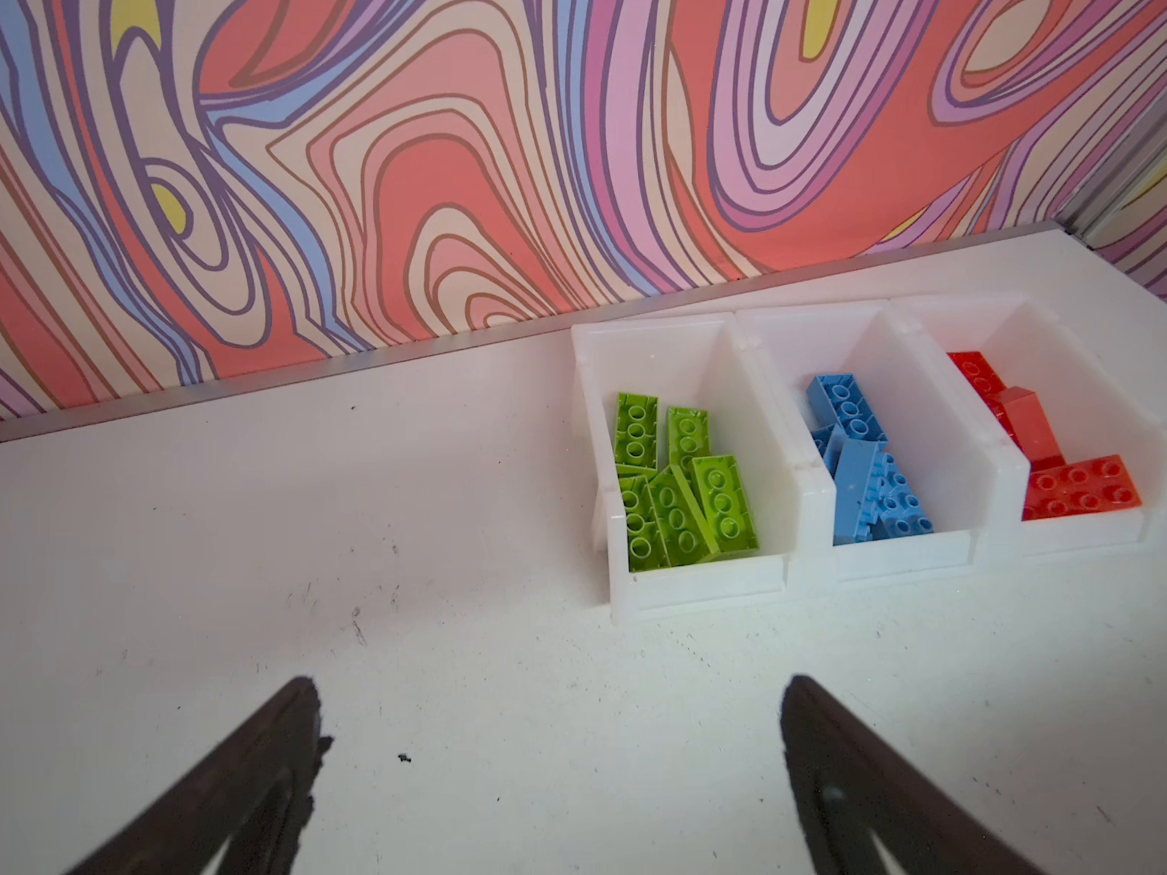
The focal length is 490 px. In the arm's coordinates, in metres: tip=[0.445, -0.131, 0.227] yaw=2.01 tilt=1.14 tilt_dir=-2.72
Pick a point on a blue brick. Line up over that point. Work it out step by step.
Blue brick: pixel (839, 405)
Spot straight below the gripper: (534, 800)
Gap right in the picture ≈ 0.241 m
Gap up in the picture ≈ 0.235 m
Picture right, in the arm's axes = (cos(yaw), sin(yaw)) = (cos(2.01), sin(2.01)) = (-0.425, 0.905)
Picture up, in the arm's axes = (-sin(yaw), cos(yaw)) = (-0.905, -0.425)
Move = gap right × picture right + gap up × picture up = 0.241 × (-0.425, 0.905) + 0.235 × (-0.905, -0.425) = (-0.315, 0.118) m
New position = tip + move = (0.445, -0.131) + (-0.315, 0.118) = (0.130, -0.013) m
Length of the move = √((-0.315)² + 0.118²) = 0.336 m
Lined up to begin with (within 0.02 m)? 0.336 ≥ 0.02, so no
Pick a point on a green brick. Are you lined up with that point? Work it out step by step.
Green brick: pixel (688, 539)
Spot straight below the gripper: (534, 800)
Gap right in the picture ≈ 0.100 m
Gap up in the picture ≈ 0.129 m
Picture right, in the arm's axes = (cos(yaw), sin(yaw)) = (cos(2.01), sin(2.01)) = (-0.425, 0.905)
Picture up, in the arm's axes = (-sin(yaw), cos(yaw)) = (-0.905, -0.425)
Move = gap right × picture right + gap up × picture up = 0.100 × (-0.425, 0.905) + 0.129 × (-0.905, -0.425) = (-0.159, 0.036) m
New position = tip + move = (0.445, -0.131) + (-0.159, 0.036) = (0.286, -0.095) m
Length of the move = √((-0.159)² + 0.036²) = 0.163 m
Lined up (within 0.02 m)? 0.163 ≥ 0.02, so no
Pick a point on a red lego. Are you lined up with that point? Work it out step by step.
Red lego: pixel (1087, 487)
Spot straight below the gripper: (534, 800)
Gap right in the picture ≈ 0.363 m
Gap up in the picture ≈ 0.150 m
Picture right, in the arm's axes = (cos(yaw), sin(yaw)) = (cos(2.01), sin(2.01)) = (-0.425, 0.905)
Picture up, in the arm's axes = (-sin(yaw), cos(yaw)) = (-0.905, -0.425)
Move = gap right × picture right + gap up × picture up = 0.363 × (-0.425, 0.905) + 0.150 × (-0.905, -0.425) = (-0.290, 0.265) m
New position = tip + move = (0.445, -0.131) + (-0.290, 0.265) = (0.155, 0.134) m
Length of the move = √((-0.290)² + 0.265²) = 0.393 m
Lined up (within 0.02 m)? 0.393 ≥ 0.02, so no
